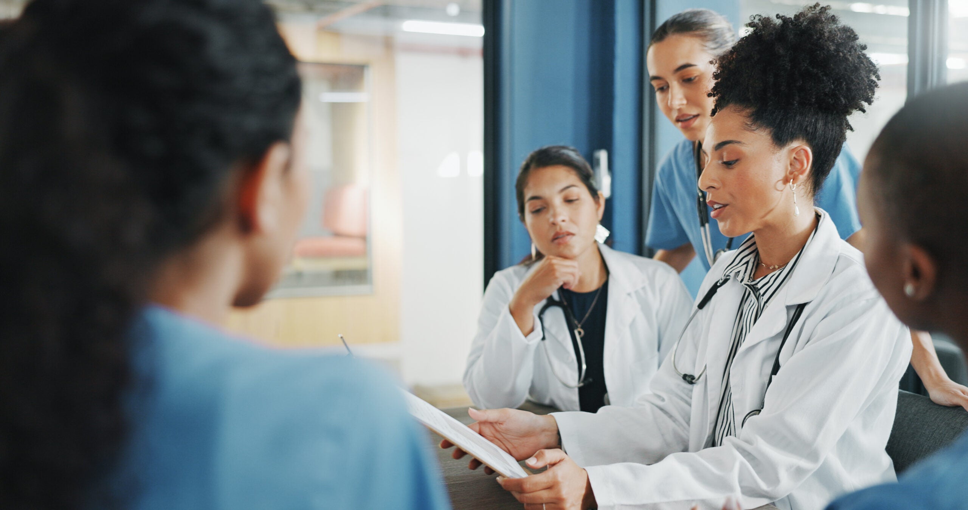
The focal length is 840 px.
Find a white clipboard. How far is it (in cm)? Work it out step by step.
Position in the image: (464, 438)
Edges: (401, 390), (524, 476)
Size in the image = √((524 - 401)² + (476 - 390)²) = 150 px
Real size ≈ 22.0 cm
Depth = focal length × real size / size in the image = 840 × 22.0 / 150 = 123.2 cm
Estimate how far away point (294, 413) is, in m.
0.714
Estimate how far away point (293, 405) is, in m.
0.715
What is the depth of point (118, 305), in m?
0.695
